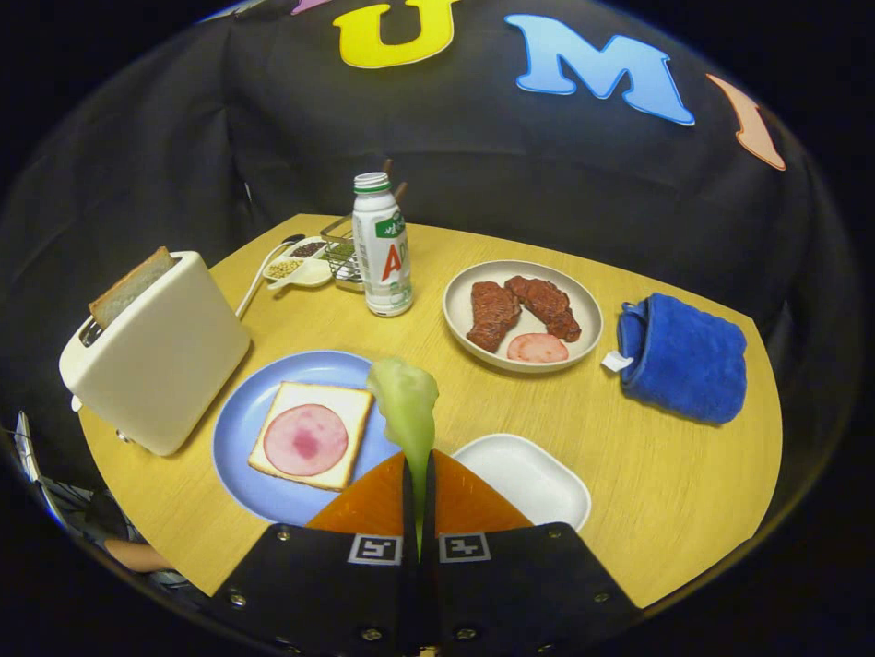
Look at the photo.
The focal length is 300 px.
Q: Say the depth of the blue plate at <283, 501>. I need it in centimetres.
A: 19.8 centimetres
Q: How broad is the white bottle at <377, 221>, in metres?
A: 0.059 metres
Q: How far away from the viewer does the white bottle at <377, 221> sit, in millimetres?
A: 298 millimetres
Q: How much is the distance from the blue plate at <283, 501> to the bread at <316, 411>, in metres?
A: 0.107 metres
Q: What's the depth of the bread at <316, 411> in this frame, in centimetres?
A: 25.3 centimetres
